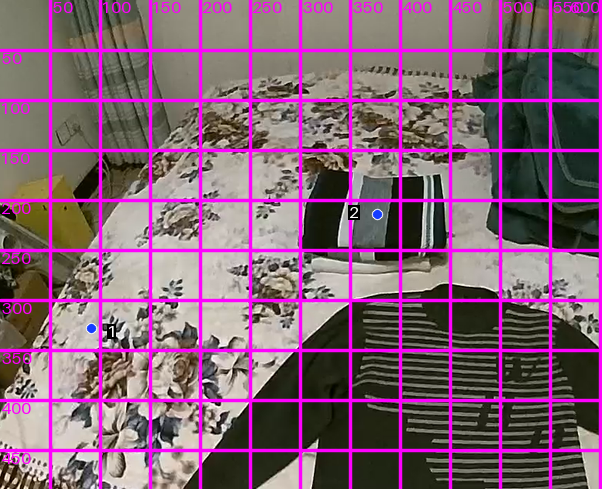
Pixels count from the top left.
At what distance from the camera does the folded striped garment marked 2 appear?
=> I'd say 98.6cm.
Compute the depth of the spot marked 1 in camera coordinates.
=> I'd say 100.2cm.
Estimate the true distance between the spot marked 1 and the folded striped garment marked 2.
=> Straight line: 68.0cm.
